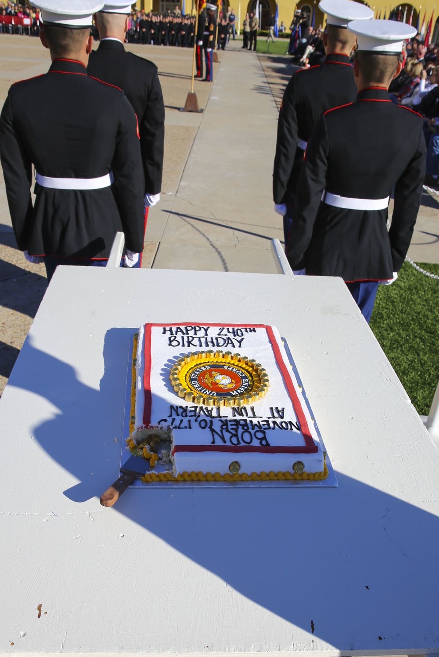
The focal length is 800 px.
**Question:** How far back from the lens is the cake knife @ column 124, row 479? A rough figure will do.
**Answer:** Roughly 177cm from the viewpoint.

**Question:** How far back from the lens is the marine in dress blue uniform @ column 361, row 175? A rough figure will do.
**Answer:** Roughly 307cm from the viewpoint.

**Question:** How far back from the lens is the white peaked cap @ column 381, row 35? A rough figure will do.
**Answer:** Roughly 288cm from the viewpoint.

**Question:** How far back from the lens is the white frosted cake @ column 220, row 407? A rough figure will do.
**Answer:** Roughly 193cm from the viewpoint.

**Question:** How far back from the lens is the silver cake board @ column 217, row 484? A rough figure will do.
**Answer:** Roughly 181cm from the viewpoint.

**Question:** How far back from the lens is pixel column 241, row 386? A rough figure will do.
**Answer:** Roughly 199cm from the viewpoint.

